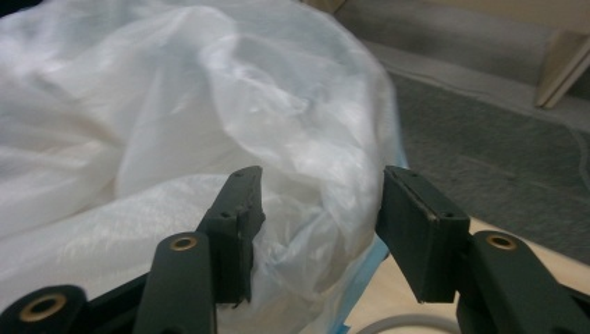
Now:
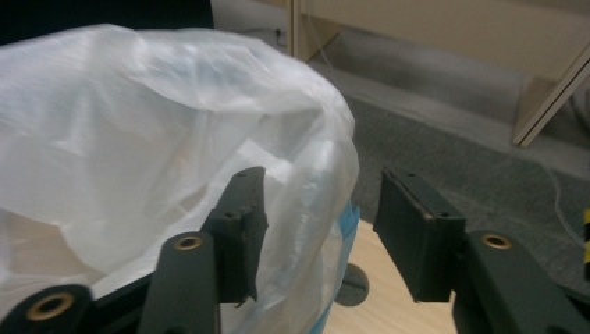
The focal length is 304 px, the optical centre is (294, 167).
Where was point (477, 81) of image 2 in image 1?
[499, 41]
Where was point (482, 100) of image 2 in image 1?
[503, 61]
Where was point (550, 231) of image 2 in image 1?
[574, 194]
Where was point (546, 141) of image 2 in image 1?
[572, 101]
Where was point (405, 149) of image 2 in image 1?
[422, 116]
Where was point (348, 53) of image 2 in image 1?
[360, 18]
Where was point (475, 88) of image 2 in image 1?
[496, 48]
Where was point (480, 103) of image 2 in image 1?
[501, 65]
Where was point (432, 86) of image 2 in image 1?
[449, 49]
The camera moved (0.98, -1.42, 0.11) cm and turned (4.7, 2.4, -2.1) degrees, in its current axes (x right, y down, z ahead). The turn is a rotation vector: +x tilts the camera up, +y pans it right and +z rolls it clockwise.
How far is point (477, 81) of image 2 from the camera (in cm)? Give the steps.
Match in image 1: (499, 41)
Lens distortion: small
Corrected for the turn = (499, 41) rotated by (-4.7, -2.4, 2.1) degrees = (479, 79)
Disparity in x = 479 - 477 = 2 px, too small to triangulate
Estimated depth ≈ 171.2 cm
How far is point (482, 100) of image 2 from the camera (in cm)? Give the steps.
Match in image 1: (503, 61)
Lens distortion: small
Corrected for the turn = (503, 61) rotated by (-4.7, -2.4, 2.1) degrees = (483, 98)
Disparity in y = 98 - 100 = -2 px, too small to triangulate
Estimated depth ≈ 159.8 cm
